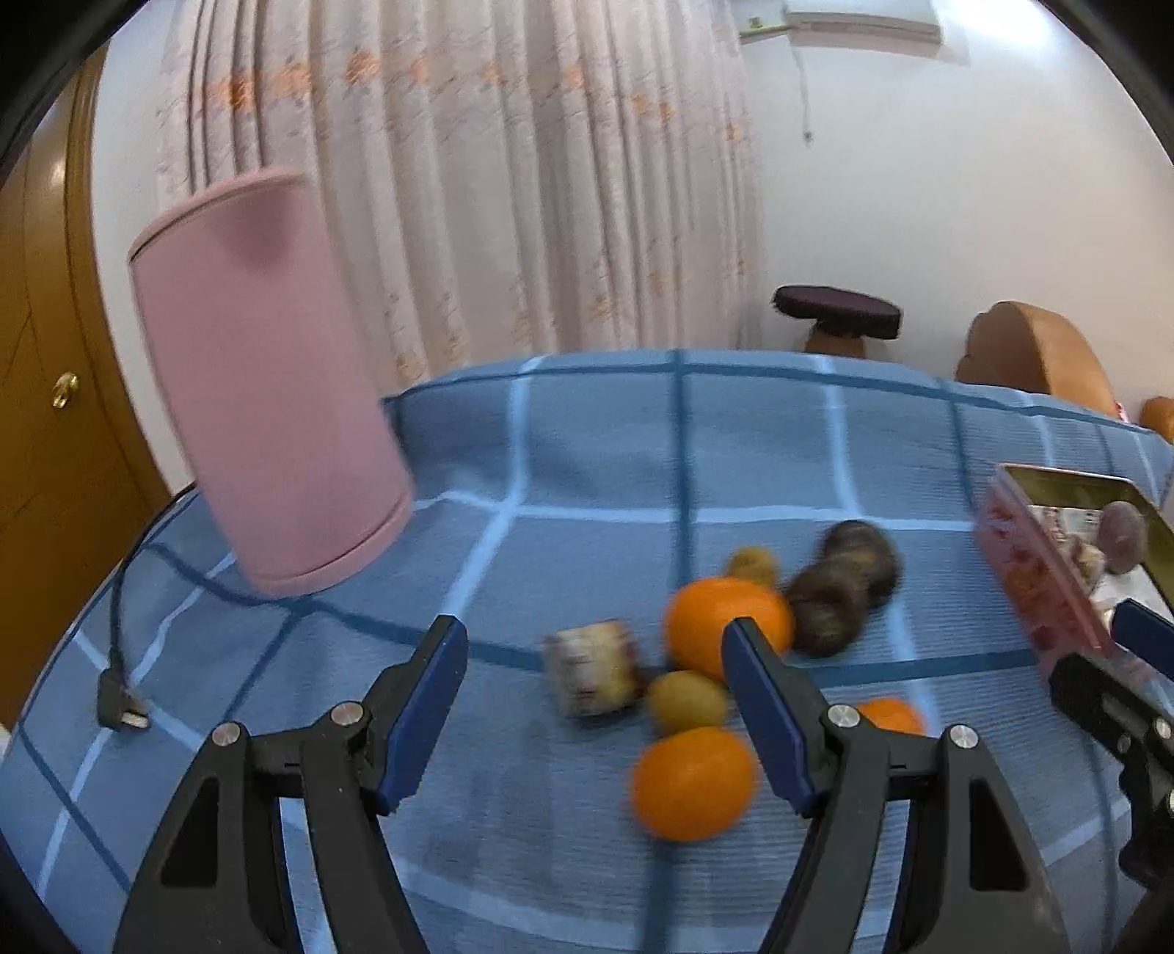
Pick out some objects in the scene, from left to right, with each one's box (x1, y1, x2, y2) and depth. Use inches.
pink cylinder: [130, 170, 412, 595]; 6.0 in
orange fruit: [631, 727, 758, 842]; 4.2 in
brown round object: [645, 670, 731, 735]; 5.5 in
orange fruit: [663, 577, 794, 683]; 6.0 in
brown round object: [724, 546, 779, 589]; 7.4 in
dark cushioned stool: [774, 285, 902, 358]; 62.6 in
brown round object: [785, 556, 869, 658]; 6.3 in
brown round object: [820, 520, 903, 610]; 7.1 in
orange fruit: [856, 698, 926, 735]; 4.3 in

